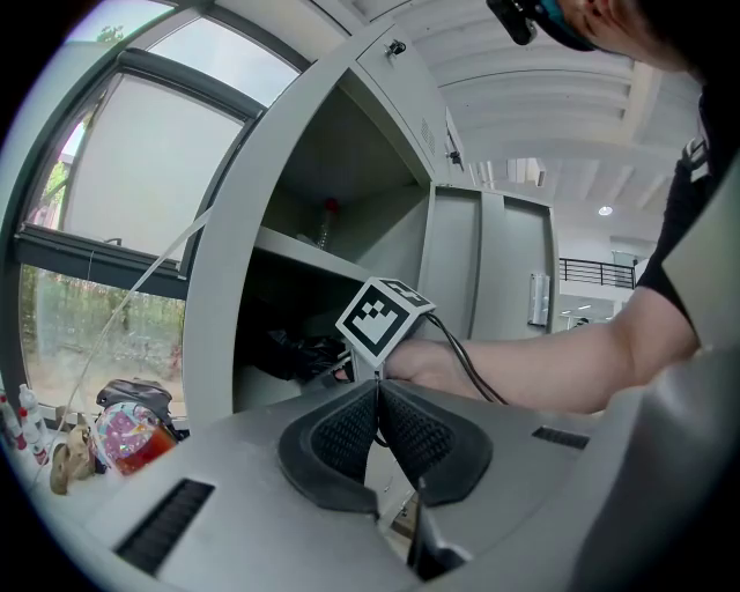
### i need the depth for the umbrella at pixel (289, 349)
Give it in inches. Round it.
9 inches

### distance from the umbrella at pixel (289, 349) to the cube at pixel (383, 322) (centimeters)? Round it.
16 centimeters

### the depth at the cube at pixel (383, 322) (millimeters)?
170 millimeters

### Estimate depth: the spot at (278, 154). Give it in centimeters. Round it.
9 centimeters

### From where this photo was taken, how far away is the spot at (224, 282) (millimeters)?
80 millimeters

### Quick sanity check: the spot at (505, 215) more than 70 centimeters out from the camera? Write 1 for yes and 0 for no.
0

